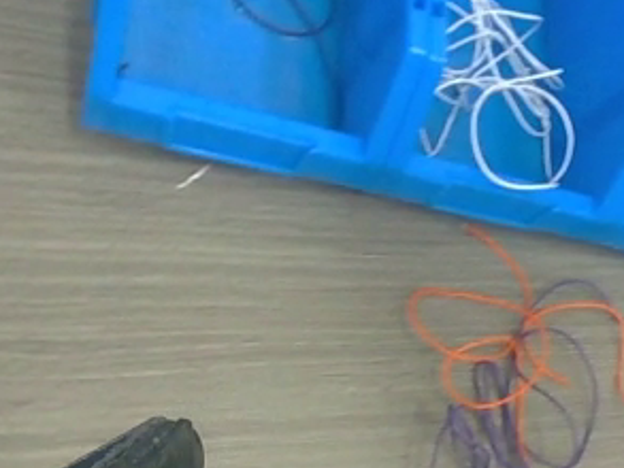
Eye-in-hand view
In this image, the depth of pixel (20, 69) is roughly 482mm.
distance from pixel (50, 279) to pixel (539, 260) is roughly 296mm
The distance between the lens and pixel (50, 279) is 443mm.
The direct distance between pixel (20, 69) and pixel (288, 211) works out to 156mm.
